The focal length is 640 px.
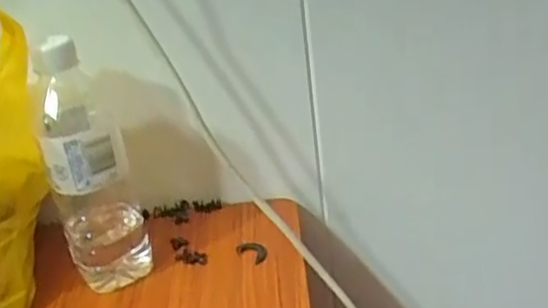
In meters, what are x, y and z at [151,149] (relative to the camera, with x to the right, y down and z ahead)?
(-0.125, -0.004, 0.654)

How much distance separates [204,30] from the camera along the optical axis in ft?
1.958

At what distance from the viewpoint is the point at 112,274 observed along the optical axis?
0.567 m

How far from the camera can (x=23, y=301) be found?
1.724 ft

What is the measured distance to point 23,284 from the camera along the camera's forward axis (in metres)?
0.537

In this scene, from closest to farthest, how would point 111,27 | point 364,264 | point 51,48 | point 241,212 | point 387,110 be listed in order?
point 387,110 → point 51,48 → point 111,27 → point 241,212 → point 364,264

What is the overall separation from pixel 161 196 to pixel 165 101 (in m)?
0.121

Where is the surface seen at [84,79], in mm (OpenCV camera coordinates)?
(-150, -59, 511)

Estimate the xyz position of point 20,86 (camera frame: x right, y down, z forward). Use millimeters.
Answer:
(-197, -53, 502)

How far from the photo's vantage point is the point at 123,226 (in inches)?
23.08

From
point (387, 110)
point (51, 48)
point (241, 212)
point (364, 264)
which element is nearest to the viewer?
point (387, 110)

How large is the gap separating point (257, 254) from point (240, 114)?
0.487 ft

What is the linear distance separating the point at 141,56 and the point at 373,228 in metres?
0.259

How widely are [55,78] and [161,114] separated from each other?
13.9 centimetres

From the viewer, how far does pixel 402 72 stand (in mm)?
316

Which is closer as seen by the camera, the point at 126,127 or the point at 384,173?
the point at 384,173

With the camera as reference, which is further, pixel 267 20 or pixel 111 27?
pixel 267 20

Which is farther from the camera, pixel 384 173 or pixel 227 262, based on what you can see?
pixel 227 262

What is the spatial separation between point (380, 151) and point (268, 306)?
0.542ft

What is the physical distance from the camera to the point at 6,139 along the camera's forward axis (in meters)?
0.524

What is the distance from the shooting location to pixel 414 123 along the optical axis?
1.314ft

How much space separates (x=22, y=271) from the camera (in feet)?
1.766

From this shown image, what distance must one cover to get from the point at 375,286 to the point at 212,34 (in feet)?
1.141
